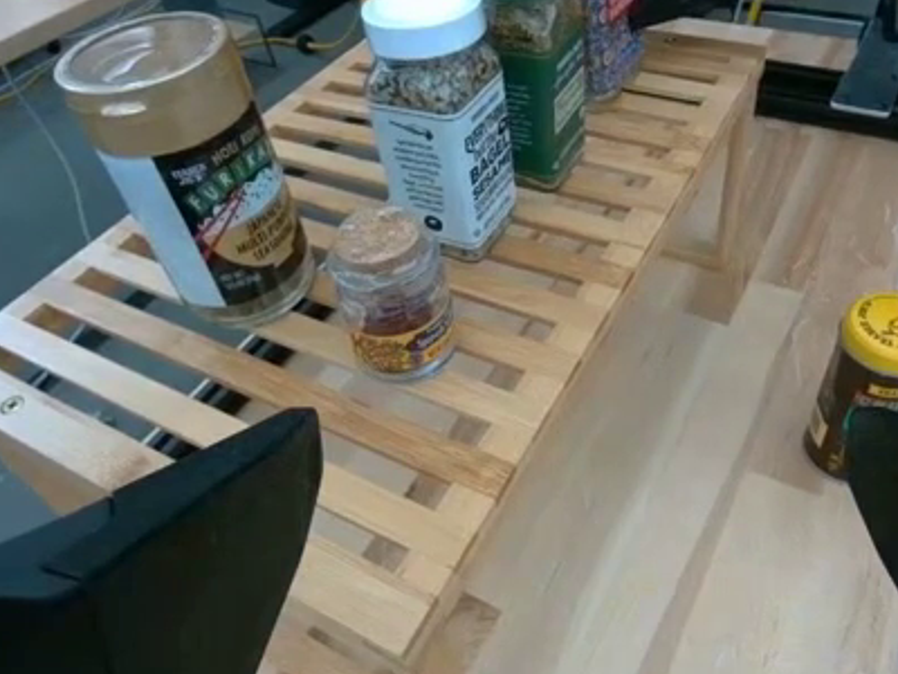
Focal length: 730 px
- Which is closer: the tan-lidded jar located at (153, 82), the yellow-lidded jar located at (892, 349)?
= tan-lidded jar
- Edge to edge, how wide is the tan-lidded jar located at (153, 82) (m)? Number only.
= 0.055
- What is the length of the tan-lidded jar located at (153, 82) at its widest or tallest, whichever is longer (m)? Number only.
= 0.122
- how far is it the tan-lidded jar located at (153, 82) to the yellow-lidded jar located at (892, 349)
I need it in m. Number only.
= 0.335
